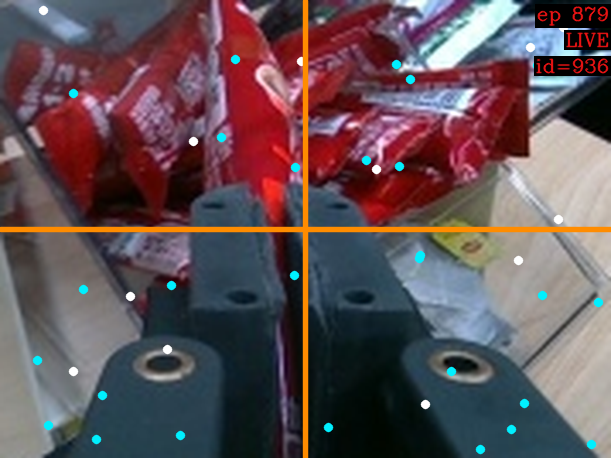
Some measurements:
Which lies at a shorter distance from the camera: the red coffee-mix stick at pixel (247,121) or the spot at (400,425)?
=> The spot at (400,425)
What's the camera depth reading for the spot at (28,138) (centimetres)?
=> Around 15.3 cm
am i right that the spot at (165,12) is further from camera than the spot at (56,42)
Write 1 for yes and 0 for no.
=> 1
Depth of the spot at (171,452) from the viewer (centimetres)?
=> Around 5.9 cm
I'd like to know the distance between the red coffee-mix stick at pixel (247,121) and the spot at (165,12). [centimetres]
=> Around 9.9 cm
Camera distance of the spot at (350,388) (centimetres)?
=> Around 8.0 cm
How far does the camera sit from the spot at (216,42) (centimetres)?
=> Around 15.8 cm
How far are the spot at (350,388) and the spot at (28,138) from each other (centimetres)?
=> Around 10.4 cm
